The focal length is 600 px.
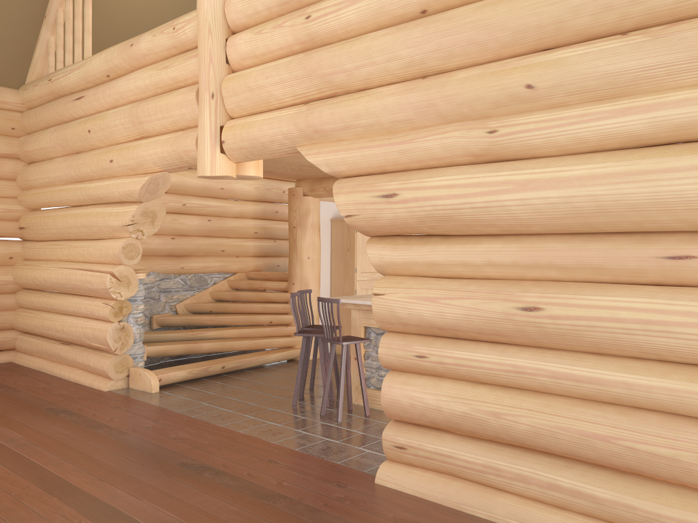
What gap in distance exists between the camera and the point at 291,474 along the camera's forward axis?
4924mm

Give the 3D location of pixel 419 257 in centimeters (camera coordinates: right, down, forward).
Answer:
(55, -3, 468)

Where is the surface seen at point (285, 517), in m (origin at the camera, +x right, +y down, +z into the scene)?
(-0.43, 1.75, 4.12)

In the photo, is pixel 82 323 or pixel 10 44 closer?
pixel 82 323

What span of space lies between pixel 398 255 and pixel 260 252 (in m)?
6.73

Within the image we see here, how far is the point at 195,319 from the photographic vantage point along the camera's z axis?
9.72 metres

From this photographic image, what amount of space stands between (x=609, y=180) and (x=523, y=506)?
219 centimetres

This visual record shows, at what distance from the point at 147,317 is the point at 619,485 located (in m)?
7.60

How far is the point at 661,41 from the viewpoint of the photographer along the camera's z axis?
137 inches

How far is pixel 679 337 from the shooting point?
3.39 meters

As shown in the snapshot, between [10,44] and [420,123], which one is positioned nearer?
[420,123]

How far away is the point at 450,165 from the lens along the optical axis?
15.0 ft

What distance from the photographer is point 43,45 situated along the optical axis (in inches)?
371

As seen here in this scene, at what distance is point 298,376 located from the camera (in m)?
7.14

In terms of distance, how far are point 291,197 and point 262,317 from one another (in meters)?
2.07

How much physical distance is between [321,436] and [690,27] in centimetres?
452

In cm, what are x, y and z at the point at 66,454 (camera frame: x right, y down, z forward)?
(-250, 171, 535)

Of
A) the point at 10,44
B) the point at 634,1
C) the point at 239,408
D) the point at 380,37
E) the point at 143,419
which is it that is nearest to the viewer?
the point at 634,1

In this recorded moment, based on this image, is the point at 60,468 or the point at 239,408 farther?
the point at 239,408

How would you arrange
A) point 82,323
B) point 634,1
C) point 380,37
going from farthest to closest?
point 82,323 > point 380,37 > point 634,1

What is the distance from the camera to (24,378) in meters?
8.51

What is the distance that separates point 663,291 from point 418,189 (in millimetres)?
1797

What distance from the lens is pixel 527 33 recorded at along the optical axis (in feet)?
13.3
